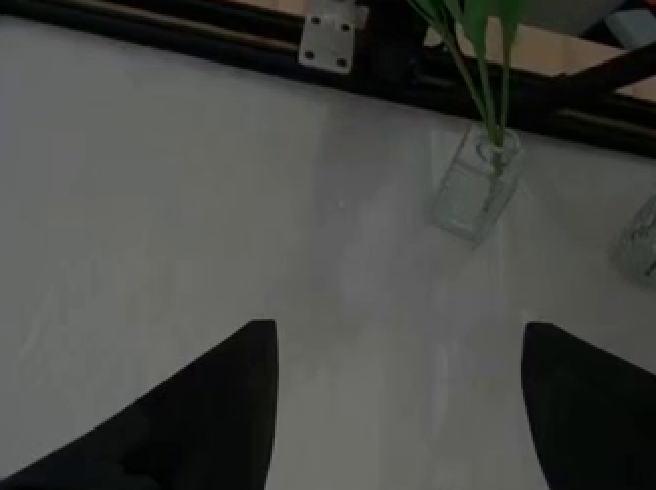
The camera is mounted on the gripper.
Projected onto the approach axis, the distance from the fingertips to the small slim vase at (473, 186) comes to 0.40 m.
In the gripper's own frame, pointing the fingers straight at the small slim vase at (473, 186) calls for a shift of 0.09 m right and 0.08 m down.
